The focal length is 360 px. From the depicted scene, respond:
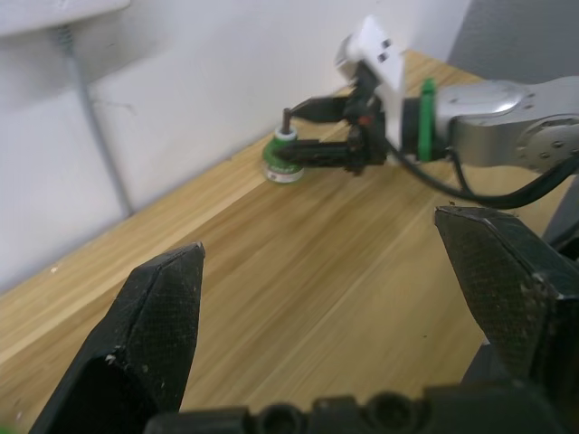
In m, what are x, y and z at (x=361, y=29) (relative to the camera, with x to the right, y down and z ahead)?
(0.048, -0.132, 0.248)

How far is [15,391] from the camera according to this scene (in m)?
0.222

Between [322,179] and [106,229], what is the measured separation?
8.34 inches

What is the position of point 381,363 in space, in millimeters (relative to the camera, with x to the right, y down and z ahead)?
(60, 100, 244)

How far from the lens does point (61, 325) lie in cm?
25.1

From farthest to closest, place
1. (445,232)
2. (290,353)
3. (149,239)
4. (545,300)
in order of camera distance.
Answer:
(149,239) > (290,353) > (445,232) > (545,300)

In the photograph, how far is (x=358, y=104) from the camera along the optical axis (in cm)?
26.3

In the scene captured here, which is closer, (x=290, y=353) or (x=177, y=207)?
(x=290, y=353)

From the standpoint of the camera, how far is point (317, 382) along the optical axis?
232 millimetres

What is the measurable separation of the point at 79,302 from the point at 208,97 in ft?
0.679

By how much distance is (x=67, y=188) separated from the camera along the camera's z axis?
277 mm

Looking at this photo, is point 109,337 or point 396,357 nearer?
point 109,337

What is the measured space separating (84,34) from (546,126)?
0.313 m

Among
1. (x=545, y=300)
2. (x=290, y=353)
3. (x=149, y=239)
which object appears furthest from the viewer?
(x=149, y=239)

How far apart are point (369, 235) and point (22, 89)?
0.272m

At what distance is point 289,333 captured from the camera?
0.830 ft

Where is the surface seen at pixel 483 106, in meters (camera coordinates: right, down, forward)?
(0.143, -0.084, 0.265)

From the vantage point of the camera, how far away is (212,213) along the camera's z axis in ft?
1.070

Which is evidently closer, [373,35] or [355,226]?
[373,35]

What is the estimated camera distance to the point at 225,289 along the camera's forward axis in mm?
271

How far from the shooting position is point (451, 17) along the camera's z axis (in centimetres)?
64.5

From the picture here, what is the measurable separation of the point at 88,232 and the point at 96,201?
3.3 cm

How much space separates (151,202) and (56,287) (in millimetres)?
111
